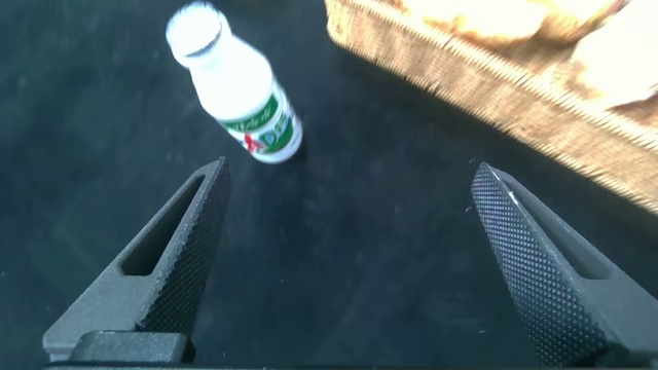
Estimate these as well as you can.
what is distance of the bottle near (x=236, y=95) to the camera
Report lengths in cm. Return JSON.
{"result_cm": 20.8}
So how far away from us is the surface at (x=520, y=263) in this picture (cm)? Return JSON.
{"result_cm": 9.6}
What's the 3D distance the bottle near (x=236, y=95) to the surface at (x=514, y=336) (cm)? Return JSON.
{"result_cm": 25.2}
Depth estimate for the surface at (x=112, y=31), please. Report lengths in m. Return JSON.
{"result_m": 0.390}
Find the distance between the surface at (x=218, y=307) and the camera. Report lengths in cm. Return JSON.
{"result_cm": 27.5}
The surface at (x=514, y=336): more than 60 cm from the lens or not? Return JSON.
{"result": false}
